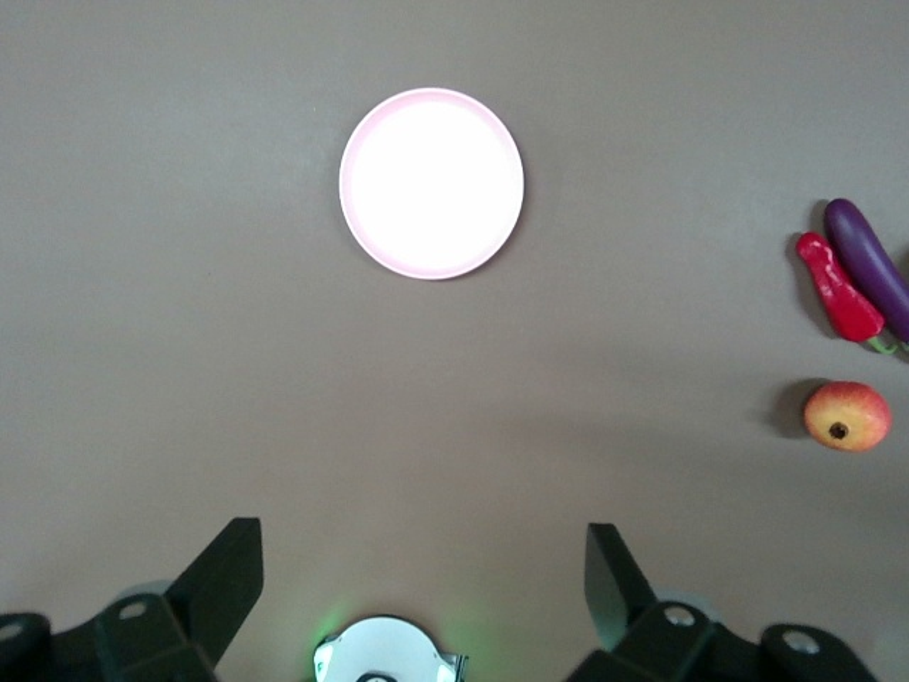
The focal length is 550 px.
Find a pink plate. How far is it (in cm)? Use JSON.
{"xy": [431, 164], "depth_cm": 60.3}
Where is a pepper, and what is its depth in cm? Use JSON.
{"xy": [857, 320], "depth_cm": 59.6}
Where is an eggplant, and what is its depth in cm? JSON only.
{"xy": [867, 262], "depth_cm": 57.9}
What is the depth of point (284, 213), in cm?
62.4
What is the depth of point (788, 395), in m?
0.647
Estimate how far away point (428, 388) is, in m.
0.659
